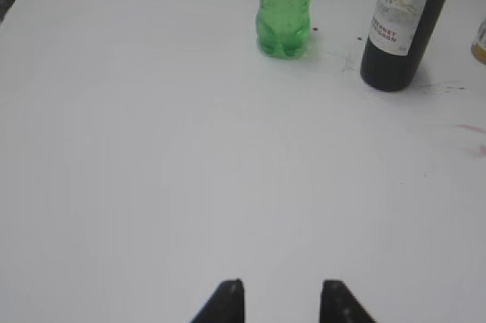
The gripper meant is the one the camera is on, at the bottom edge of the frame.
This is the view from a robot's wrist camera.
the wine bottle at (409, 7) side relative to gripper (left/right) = right
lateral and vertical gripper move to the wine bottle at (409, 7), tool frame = right: 11 cm; up: 8 cm
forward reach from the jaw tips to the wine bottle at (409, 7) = 34 cm
